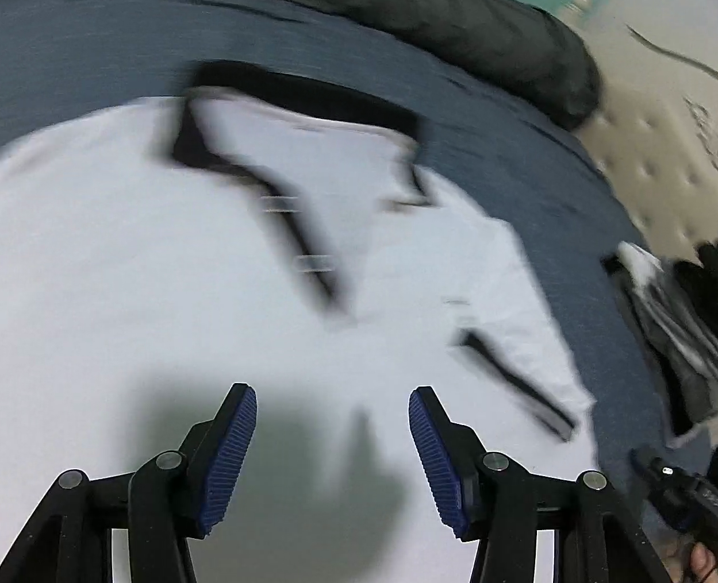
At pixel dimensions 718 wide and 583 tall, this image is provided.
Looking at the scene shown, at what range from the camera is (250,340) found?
189 mm

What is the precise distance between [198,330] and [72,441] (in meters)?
0.09

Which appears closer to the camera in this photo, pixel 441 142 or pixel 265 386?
pixel 265 386

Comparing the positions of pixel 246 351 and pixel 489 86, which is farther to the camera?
pixel 489 86

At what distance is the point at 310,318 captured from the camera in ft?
0.70

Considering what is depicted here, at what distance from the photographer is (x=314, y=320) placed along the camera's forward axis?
21.4 cm

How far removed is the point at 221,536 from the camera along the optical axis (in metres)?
0.13

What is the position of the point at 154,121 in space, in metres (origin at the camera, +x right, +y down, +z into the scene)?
(-0.153, -0.131, 0.211)

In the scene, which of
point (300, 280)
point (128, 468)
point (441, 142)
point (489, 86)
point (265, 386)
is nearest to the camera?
point (128, 468)

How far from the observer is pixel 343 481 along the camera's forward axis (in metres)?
0.18

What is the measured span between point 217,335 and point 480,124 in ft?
1.88

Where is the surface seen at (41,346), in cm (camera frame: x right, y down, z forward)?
(-15.6, 2.7, 11.9)

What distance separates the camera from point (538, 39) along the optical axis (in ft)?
2.16

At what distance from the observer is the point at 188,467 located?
76mm

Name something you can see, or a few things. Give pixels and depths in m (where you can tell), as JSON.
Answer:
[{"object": "padded headboard", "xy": [675, 135]}, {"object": "black collar", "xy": [306, 93], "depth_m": 0.291}]

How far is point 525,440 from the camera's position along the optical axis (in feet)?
0.81

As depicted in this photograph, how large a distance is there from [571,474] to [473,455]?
0.27 m

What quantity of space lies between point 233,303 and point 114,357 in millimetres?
75
